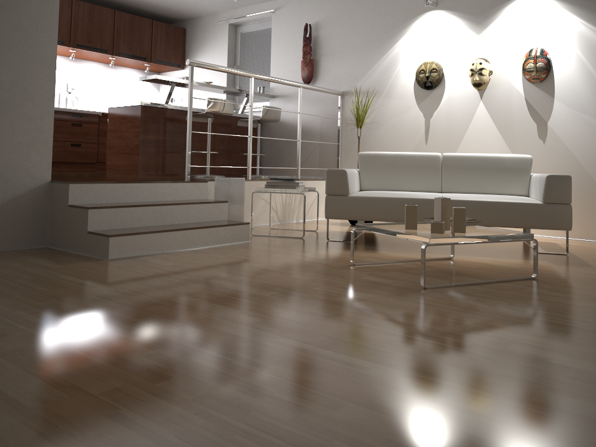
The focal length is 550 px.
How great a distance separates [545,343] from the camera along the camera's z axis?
6.48 feet

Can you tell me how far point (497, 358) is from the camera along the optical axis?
1.81 metres

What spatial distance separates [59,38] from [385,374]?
654 cm

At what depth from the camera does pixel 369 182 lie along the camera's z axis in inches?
189

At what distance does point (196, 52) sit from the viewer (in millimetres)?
7989

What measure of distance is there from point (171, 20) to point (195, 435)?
790 centimetres

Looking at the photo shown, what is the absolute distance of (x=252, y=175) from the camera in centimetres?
645

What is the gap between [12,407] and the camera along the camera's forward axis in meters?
1.39

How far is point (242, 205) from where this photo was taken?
480 cm

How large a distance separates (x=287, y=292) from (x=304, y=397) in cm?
117

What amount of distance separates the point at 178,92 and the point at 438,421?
25.2 feet

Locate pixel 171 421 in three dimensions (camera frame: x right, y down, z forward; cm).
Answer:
(-29, 45, 134)

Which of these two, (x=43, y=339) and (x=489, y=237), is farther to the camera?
(x=489, y=237)

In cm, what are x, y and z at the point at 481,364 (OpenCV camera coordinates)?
(56, 42, 175)

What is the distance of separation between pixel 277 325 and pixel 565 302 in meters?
1.38

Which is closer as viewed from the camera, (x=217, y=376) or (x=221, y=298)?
(x=217, y=376)

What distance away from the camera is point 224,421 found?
4.41 feet

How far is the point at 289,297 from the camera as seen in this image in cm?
255

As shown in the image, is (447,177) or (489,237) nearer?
(489,237)

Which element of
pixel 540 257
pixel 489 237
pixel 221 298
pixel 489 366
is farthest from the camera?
pixel 540 257

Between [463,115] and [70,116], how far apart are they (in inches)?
190

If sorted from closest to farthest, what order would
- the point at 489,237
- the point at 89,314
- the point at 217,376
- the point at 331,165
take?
the point at 217,376
the point at 89,314
the point at 489,237
the point at 331,165

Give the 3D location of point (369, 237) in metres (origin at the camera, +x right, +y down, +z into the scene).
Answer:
(0.60, 0.12, 4.71)
